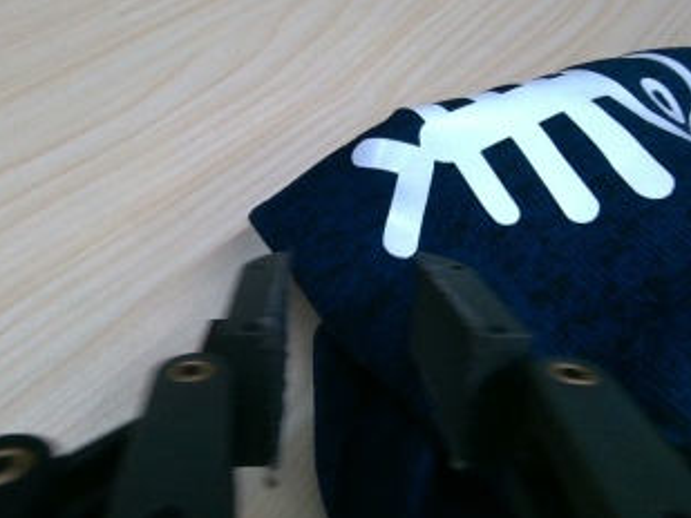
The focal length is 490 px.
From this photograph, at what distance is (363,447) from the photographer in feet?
0.38

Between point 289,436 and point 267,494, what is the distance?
0.64 inches

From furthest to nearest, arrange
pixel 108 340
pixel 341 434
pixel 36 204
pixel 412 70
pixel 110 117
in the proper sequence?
pixel 412 70 > pixel 110 117 > pixel 36 204 > pixel 108 340 > pixel 341 434

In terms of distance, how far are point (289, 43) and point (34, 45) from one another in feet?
0.39

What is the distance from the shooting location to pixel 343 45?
0.24 metres

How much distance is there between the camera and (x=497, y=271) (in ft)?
0.47

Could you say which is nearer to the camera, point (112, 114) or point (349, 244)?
point (349, 244)

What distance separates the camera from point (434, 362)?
0.09m

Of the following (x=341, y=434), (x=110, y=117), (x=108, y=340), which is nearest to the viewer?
(x=341, y=434)

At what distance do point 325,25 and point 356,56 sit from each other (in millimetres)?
27

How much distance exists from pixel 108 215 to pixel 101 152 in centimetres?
3.1

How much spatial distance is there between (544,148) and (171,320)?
13.8 cm

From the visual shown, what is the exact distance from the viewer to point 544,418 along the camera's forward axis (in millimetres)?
64

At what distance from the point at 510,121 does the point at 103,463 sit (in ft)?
0.54

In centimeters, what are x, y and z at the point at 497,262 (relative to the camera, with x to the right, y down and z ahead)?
(4.4, 0.1, 14.5)

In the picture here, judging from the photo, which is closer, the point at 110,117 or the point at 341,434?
the point at 341,434

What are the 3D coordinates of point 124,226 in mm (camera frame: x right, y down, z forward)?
(-79, -12, 168)

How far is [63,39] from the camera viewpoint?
0.709ft

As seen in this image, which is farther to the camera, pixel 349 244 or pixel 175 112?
pixel 175 112

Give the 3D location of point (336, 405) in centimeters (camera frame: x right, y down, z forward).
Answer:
(-0.3, 3.9, 13.0)

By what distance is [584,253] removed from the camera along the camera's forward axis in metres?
0.15

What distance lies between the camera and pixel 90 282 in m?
0.15

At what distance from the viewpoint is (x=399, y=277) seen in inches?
5.21
